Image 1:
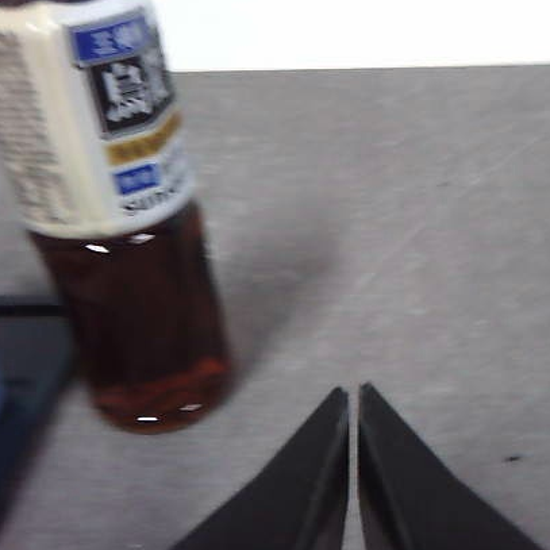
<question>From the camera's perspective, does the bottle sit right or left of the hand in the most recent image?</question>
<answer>Left</answer>
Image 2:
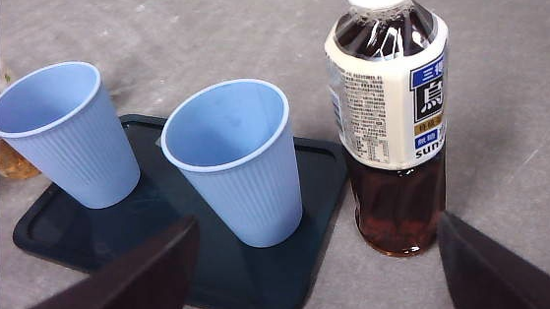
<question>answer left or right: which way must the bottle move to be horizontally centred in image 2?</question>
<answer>Left</answer>
